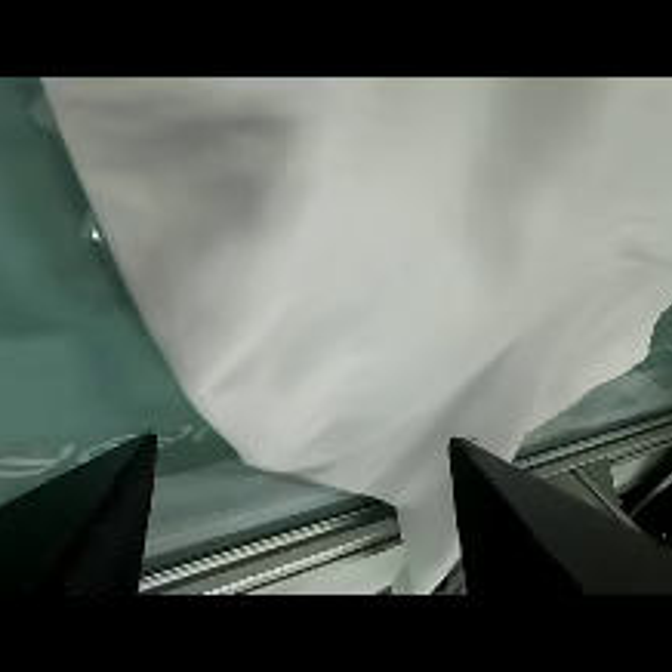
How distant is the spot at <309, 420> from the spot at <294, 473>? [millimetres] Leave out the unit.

28

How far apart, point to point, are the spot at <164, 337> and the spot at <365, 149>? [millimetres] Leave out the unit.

69

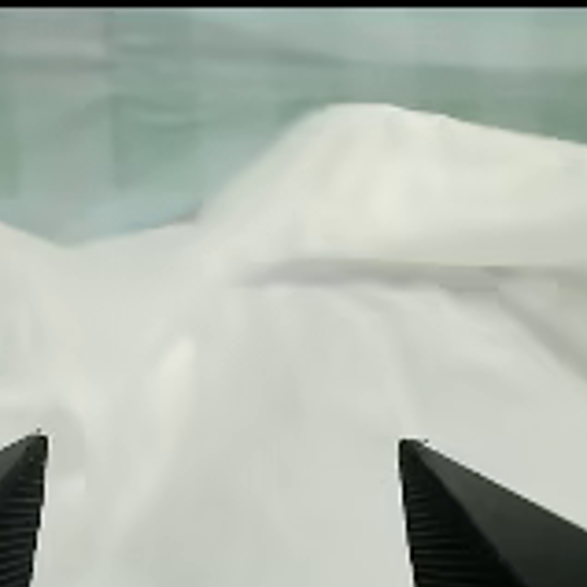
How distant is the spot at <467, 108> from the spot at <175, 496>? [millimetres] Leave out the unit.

230

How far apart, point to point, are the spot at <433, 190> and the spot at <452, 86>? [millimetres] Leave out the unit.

50

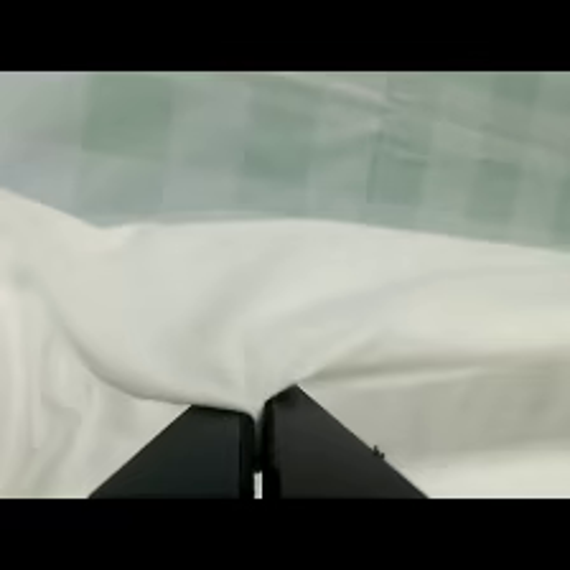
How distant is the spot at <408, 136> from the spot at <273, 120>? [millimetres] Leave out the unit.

83

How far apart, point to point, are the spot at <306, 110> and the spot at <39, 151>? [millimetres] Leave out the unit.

130

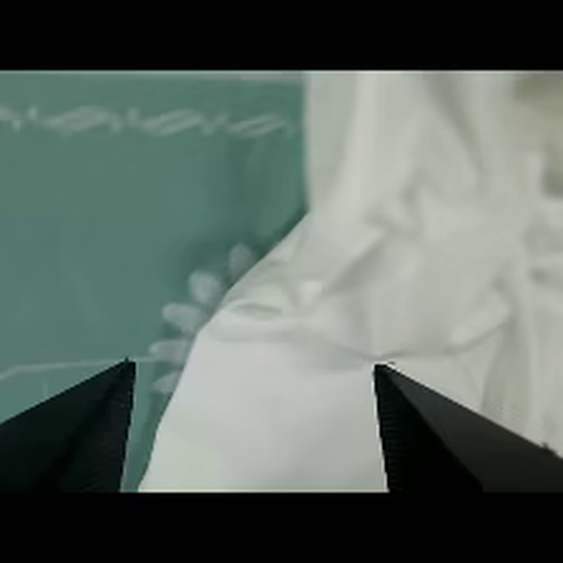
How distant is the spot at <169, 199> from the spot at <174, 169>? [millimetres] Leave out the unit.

13

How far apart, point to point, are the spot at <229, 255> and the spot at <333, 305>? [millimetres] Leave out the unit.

62

